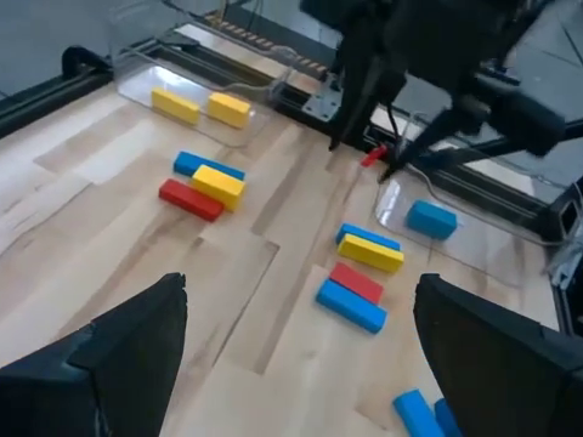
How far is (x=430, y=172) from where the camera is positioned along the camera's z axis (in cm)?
67.4

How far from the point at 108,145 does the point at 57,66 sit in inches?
78.96

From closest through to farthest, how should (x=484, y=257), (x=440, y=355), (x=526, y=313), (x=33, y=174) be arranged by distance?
(x=440, y=355) < (x=33, y=174) < (x=526, y=313) < (x=484, y=257)

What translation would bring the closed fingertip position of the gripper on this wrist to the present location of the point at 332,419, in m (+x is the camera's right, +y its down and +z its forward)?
(0.033, 0.159, 0.240)

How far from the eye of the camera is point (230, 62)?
0.733 m

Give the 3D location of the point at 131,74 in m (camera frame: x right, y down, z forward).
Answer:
(-0.261, -0.234, 0.625)

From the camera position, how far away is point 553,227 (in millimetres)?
624

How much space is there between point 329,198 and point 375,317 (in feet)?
0.646

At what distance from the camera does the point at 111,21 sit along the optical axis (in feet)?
1.744

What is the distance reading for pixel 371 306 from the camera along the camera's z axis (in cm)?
43.1

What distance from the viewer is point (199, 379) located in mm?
337

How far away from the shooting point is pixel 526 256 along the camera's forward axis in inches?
23.92

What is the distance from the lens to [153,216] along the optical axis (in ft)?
1.456

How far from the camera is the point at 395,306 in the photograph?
0.464 meters

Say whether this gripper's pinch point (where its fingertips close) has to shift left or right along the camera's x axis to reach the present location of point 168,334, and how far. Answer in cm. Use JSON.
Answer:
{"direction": "left", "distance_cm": 3.1}

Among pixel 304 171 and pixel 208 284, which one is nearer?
pixel 208 284

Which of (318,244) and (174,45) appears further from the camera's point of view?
(174,45)

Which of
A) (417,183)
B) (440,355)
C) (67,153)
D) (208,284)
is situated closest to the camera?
(440,355)

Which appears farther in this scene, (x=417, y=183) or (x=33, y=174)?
(x=417, y=183)

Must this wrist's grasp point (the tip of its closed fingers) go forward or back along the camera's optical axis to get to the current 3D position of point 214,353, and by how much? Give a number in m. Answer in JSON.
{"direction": "forward", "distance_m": 0.247}

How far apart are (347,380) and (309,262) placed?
0.461ft

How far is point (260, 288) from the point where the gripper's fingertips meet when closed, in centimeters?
32.0

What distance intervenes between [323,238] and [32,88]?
2025 millimetres

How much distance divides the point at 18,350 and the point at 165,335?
0.307 meters

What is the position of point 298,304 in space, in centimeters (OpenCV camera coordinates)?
(0.7, 9.2, 42.4)

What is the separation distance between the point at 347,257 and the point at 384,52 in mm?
269

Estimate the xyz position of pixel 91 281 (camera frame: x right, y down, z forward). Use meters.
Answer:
(-0.194, 0.061, 0.368)
